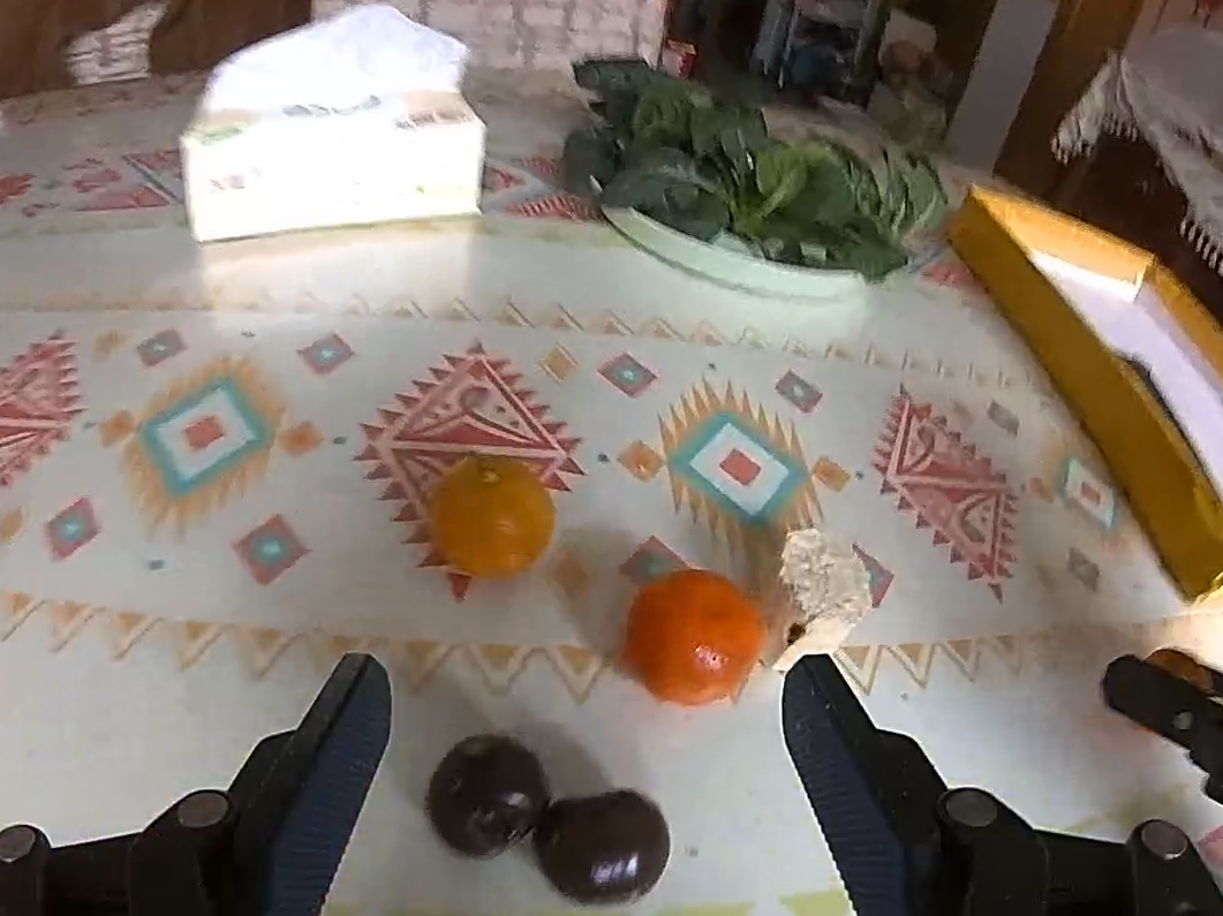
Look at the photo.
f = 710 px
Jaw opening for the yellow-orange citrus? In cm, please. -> Looks like 3.4 centimetres.
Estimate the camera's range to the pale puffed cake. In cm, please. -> It's roughly 18.6 centimetres from the lens.
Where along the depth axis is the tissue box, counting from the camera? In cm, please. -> Depth: 27.7 centimetres.
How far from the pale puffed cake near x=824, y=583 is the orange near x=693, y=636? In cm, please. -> Estimated: 4.6 centimetres.
